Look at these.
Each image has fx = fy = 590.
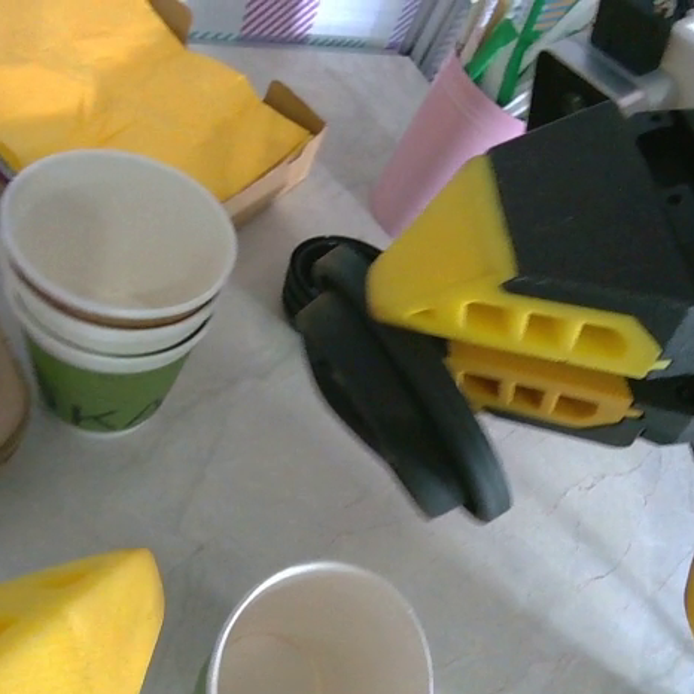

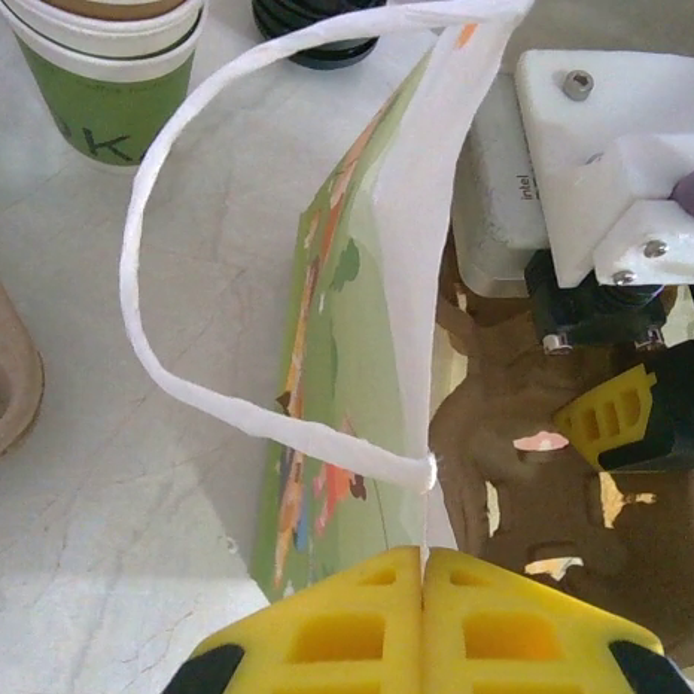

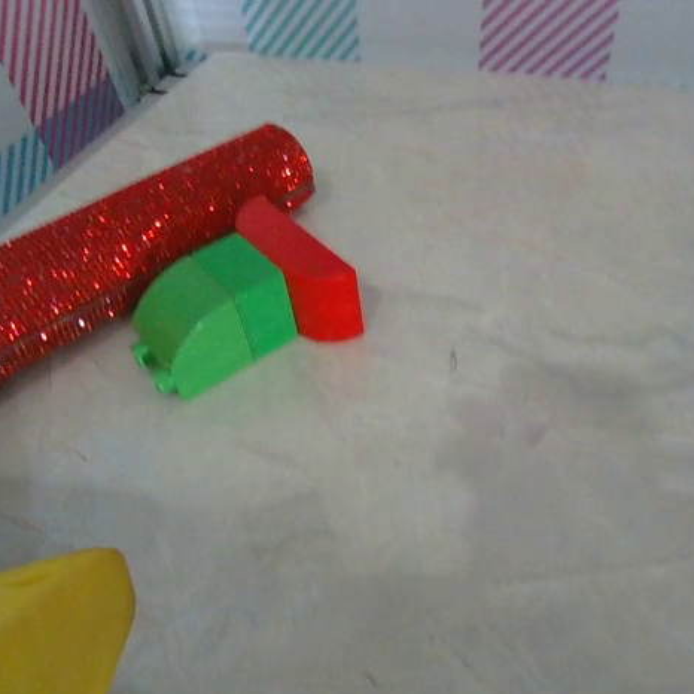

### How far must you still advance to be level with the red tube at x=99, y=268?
13.2 centimeters

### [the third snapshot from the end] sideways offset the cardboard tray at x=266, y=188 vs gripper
11.4 centimeters left

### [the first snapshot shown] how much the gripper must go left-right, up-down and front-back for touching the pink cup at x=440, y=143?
1.8 centimeters right; 2.3 centimeters up; 42.2 centimeters forward

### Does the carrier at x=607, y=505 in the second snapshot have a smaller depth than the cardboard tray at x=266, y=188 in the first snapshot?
yes

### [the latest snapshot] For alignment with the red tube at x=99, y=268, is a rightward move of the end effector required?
no

